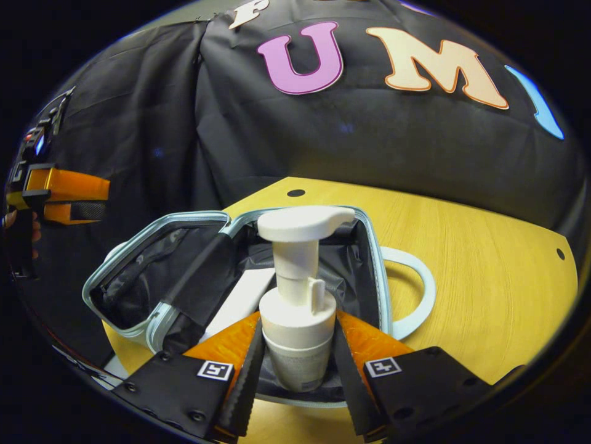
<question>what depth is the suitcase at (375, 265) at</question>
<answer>21.2cm</answer>
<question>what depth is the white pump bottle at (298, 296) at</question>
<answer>9.2cm</answer>
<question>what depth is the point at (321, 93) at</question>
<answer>47.7cm</answer>
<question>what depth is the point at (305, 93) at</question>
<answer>49.8cm</answer>
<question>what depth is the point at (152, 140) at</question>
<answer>60.8cm</answer>
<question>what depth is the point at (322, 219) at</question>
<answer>8.1cm</answer>
